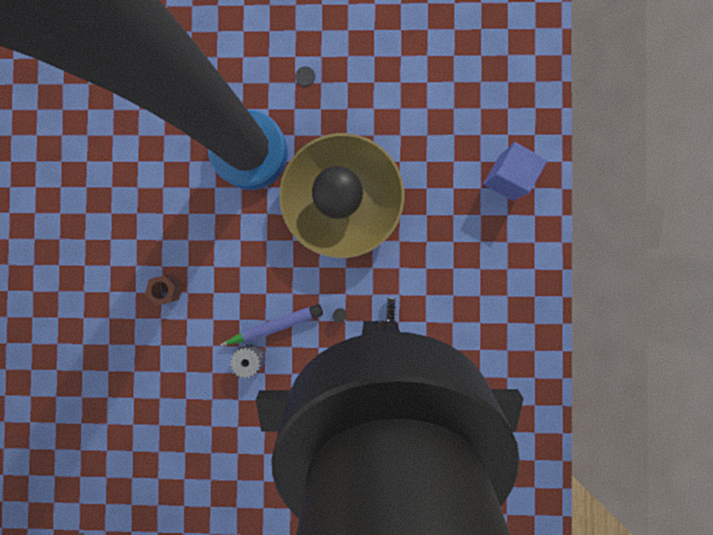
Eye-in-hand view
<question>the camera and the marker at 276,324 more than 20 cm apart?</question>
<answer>yes</answer>
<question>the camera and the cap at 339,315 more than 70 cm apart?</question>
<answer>no</answer>
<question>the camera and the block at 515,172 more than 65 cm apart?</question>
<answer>no</answer>
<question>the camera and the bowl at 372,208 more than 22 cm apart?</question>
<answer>yes</answer>
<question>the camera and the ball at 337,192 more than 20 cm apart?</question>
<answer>yes</answer>
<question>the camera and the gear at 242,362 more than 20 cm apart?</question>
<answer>yes</answer>
